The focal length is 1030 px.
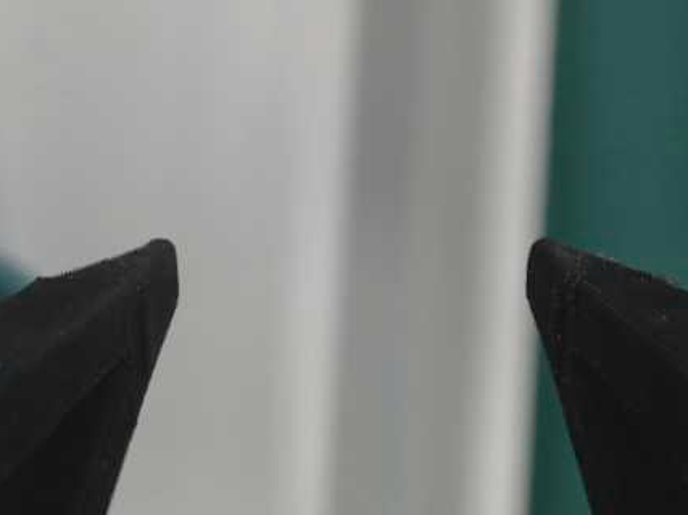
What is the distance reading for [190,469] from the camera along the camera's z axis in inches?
9.34

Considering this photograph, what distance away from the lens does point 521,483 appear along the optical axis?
232 millimetres

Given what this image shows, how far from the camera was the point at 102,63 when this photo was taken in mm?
242

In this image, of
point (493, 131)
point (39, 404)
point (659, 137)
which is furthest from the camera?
point (659, 137)

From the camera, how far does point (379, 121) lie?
0.772ft

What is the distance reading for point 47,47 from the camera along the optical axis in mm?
243

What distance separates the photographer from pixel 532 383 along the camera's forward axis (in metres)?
0.232

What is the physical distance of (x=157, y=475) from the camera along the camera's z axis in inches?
9.37

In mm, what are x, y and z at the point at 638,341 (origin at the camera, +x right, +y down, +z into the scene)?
(34, 10, 119)

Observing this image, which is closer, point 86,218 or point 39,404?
point 39,404

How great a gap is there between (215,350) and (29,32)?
88 millimetres

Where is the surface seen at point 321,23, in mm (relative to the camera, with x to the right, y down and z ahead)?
(-5, -55, 237)

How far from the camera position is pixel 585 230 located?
0.762ft

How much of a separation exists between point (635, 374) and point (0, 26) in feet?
0.601

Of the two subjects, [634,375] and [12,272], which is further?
[12,272]

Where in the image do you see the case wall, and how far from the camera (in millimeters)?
(137, 86), 241 millimeters

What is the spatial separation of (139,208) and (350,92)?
0.185 feet

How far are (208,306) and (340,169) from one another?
0.044 metres
